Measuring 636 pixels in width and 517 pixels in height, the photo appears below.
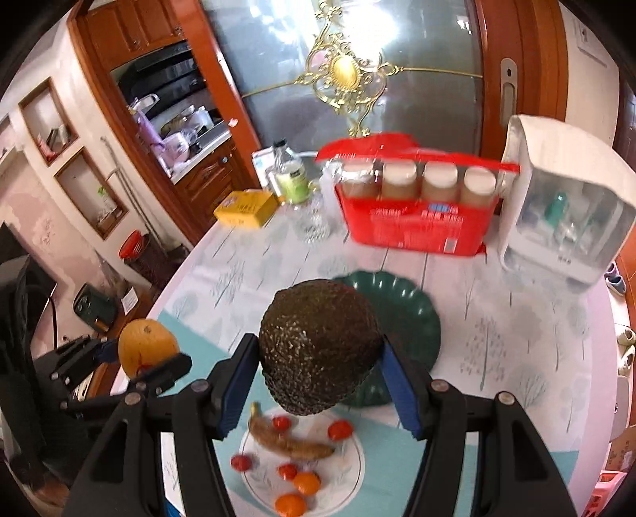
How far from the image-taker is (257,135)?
0.619 meters

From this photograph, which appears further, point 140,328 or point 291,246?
point 291,246

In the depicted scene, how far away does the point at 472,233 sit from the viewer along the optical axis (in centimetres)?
36.5

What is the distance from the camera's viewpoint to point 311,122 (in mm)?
538

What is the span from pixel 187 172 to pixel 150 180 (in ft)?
0.875

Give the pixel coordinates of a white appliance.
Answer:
(568,207)

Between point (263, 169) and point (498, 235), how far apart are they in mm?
651

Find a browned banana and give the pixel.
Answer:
(296, 442)

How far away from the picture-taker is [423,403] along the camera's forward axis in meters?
0.069

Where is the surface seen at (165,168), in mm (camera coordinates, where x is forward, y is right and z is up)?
(1088, -872, 596)

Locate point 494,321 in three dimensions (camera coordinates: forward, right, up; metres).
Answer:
(0.338, 0.306, -0.084)

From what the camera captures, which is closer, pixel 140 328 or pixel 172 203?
pixel 140 328

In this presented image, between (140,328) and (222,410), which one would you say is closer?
(222,410)

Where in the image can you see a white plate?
[352, 473]

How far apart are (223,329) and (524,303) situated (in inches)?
23.87

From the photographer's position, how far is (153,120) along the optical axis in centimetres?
124.7

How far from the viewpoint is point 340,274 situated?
0.486 meters

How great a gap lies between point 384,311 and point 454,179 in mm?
246

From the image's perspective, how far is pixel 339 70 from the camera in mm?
394

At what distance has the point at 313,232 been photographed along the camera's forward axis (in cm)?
54.1
